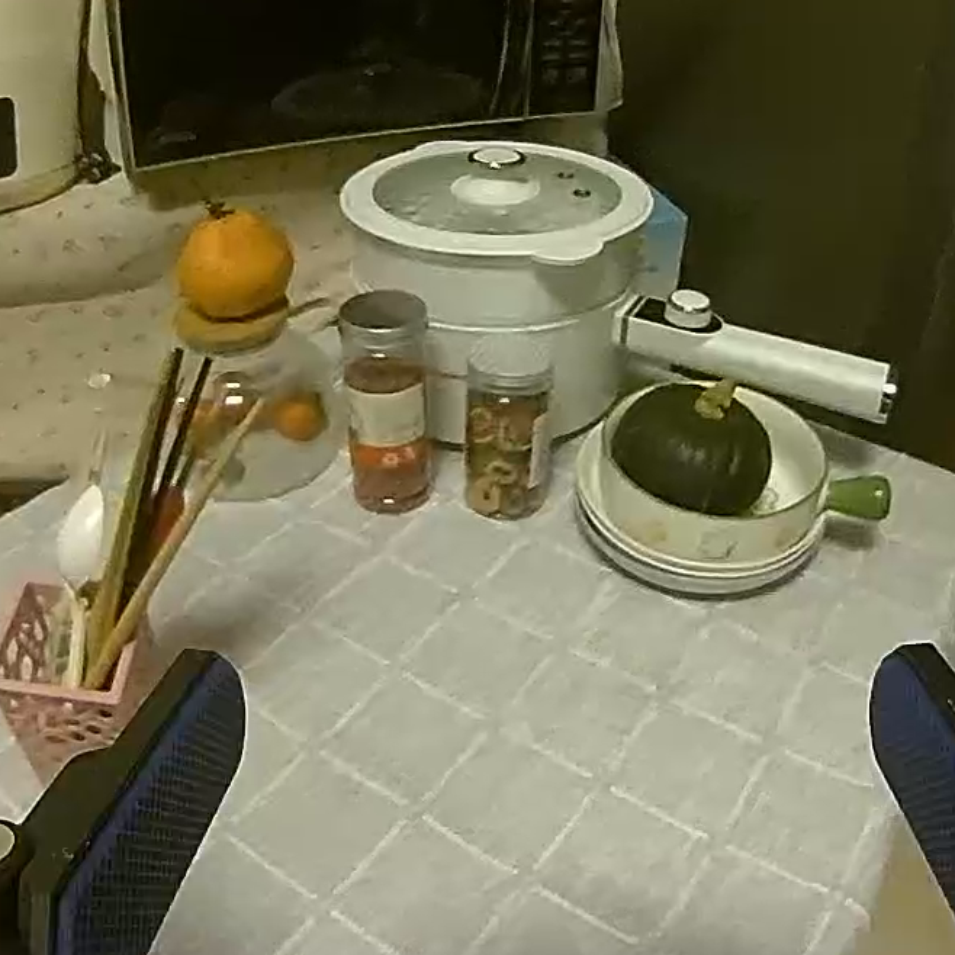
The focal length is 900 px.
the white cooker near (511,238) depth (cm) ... 58
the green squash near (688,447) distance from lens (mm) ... 542
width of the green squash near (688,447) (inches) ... 4
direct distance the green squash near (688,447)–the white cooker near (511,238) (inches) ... 7
